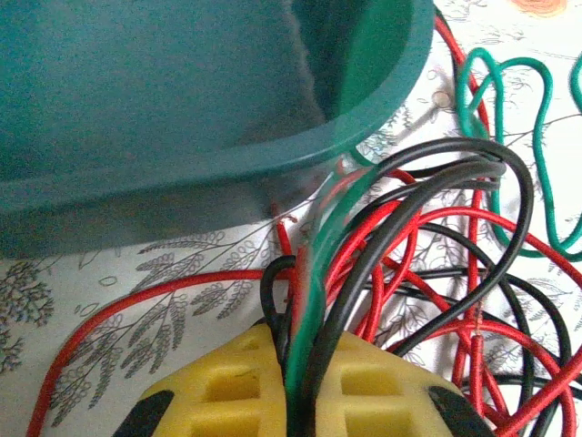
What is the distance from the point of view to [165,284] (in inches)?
4.63

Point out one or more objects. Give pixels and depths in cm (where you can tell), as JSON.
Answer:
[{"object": "cables", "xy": [475, 246]}, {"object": "teal tray", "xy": [183, 91], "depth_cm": 14.1}]

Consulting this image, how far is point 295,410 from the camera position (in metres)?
0.068

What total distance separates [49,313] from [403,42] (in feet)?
0.420

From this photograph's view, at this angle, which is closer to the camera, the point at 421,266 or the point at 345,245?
the point at 345,245

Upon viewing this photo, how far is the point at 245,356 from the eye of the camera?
0.076 metres

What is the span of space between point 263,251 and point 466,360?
0.077 metres

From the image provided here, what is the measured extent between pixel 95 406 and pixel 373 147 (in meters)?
0.131

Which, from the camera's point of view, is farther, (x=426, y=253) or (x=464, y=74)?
(x=464, y=74)

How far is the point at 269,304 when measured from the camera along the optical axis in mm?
105

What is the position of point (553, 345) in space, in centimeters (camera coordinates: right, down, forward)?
(9.1, 4.4, 12.3)

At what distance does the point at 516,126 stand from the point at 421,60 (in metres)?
0.107

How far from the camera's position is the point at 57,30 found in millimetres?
146

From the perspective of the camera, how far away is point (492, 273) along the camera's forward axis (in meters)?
0.102

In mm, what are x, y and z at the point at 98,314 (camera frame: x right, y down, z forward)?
(-62, 30, 112)

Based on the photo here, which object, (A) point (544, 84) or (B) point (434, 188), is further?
(A) point (544, 84)

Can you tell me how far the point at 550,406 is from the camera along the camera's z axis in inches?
4.25

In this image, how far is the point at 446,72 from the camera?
0.162 metres
